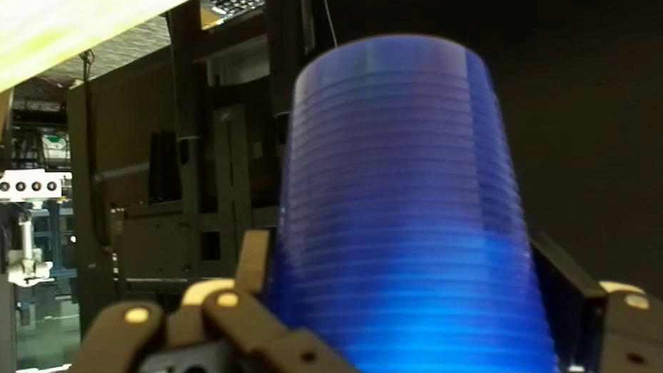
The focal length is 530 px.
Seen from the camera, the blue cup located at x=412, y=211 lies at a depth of 130mm.
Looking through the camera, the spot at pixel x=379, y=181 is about 134mm away.
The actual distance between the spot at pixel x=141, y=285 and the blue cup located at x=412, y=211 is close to 1116mm.
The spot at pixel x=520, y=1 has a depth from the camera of 708mm.
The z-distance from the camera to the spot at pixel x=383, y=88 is 147mm.
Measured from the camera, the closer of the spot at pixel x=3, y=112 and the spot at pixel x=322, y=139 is the spot at pixel x=322, y=139.
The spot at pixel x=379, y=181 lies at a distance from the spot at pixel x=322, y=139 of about 23mm.
